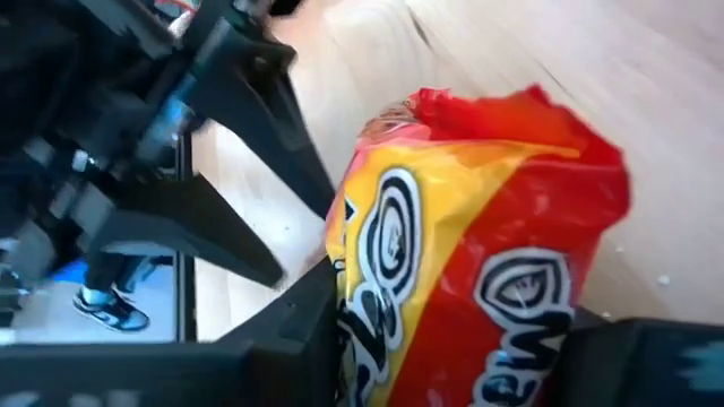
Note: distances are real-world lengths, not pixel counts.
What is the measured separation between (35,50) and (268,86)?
71mm

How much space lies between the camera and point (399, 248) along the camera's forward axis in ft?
0.21

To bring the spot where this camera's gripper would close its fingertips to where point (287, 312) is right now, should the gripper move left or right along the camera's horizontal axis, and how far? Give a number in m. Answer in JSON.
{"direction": "left", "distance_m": 0.024}

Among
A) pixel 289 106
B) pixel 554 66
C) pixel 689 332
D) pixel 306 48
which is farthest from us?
pixel 306 48

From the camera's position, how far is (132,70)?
0.413ft

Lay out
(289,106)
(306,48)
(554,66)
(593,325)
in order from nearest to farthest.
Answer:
(593,325), (554,66), (289,106), (306,48)

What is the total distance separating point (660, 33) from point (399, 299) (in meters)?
0.11

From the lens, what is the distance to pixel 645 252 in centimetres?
9.0

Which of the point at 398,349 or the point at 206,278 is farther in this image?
the point at 206,278

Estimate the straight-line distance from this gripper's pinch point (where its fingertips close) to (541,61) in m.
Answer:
0.09

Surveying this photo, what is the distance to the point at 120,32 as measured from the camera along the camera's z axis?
0.385ft

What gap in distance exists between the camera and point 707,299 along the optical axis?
81 millimetres

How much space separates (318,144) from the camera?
0.20 meters

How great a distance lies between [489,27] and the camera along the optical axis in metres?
0.14

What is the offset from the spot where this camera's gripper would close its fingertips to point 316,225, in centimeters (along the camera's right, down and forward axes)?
(-3.3, -0.8, 7.6)

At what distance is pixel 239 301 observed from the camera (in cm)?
21.6

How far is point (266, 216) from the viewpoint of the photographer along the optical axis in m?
0.22

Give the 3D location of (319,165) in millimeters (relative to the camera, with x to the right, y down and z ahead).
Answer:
(-16, -16, 149)

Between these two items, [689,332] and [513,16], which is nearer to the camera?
[689,332]

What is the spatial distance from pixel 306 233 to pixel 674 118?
149 mm

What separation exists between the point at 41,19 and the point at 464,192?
134 mm

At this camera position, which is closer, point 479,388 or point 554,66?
point 479,388

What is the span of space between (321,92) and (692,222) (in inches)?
6.97

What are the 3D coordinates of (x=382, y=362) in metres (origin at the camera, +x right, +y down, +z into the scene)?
(0.004, 0.029, 0.068)

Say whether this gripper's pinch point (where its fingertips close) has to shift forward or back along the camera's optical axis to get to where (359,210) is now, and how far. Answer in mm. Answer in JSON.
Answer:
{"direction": "back", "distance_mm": 33}

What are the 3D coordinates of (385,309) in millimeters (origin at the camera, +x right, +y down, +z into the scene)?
(5, 19, 68)
